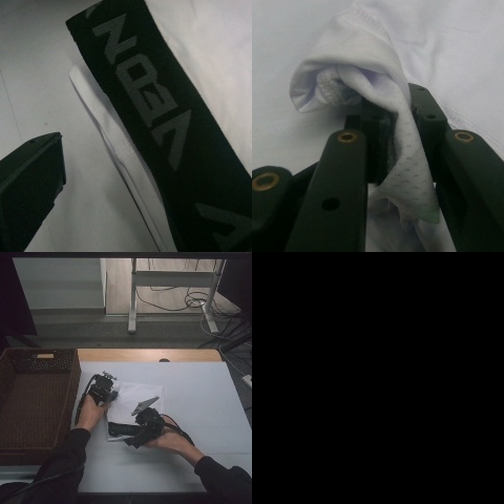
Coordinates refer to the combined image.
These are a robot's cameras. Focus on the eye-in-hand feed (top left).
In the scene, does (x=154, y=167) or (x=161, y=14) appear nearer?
(x=154, y=167)

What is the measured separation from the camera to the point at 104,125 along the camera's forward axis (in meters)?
0.109

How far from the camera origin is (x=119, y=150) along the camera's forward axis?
0.335 ft

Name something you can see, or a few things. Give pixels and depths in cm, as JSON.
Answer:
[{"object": "black waistband", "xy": [163, 121], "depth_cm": 9.2}]

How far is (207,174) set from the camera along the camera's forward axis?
84 millimetres

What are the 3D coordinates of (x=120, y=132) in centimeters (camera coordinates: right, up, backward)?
(-0.2, -0.3, -10.4)

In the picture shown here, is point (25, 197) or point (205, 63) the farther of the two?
point (205, 63)

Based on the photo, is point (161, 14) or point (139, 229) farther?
point (161, 14)

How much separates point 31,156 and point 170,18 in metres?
0.108

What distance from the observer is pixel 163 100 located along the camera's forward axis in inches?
3.71

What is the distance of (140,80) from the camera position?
0.097 m

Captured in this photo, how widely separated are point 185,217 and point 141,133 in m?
0.036

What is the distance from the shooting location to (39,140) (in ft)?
0.293

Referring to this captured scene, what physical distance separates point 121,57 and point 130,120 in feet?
0.091

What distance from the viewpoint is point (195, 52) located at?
0.114m

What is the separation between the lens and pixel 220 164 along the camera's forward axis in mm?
85

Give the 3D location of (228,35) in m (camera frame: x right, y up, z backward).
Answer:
(0.053, 0.047, -0.113)

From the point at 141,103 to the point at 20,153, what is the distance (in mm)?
48
